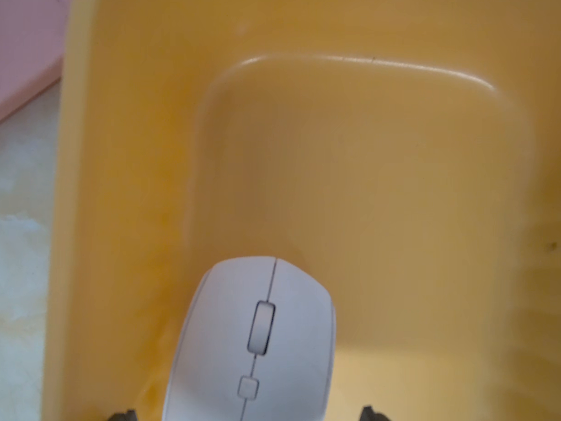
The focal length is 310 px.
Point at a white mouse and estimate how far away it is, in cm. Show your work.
Position in the image: (250, 376)
Opposite edges: (172, 370), (326, 402)
Apparent span = √((326 - 172)² + (402 - 370)²) = 157 px
Actual span ≈ 5.3 cm
Distance = focal length · actual span / apparent span = 310 · 5.3 / 157 = 10.5 cm
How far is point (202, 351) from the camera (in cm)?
10.5
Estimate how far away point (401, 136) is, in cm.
12.0
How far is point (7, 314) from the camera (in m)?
0.134
